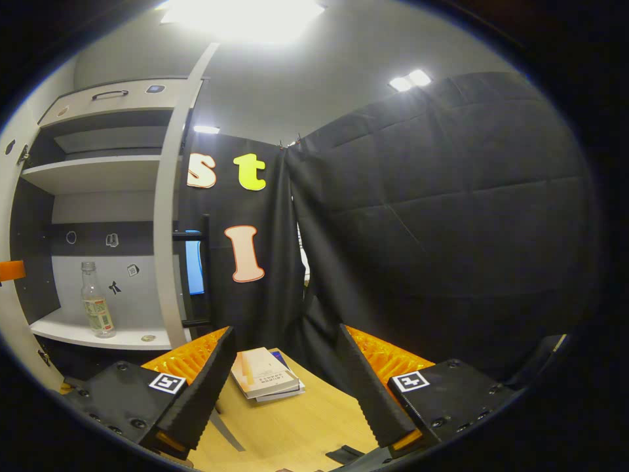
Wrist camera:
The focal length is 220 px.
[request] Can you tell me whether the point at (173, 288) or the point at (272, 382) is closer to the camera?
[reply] point at (173, 288)
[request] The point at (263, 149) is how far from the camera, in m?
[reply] 1.157
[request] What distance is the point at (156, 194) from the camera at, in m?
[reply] 0.123
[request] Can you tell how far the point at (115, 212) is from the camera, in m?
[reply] 0.390
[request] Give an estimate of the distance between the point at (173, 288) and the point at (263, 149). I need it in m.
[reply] 1.236
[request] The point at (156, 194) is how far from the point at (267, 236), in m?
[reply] 0.946
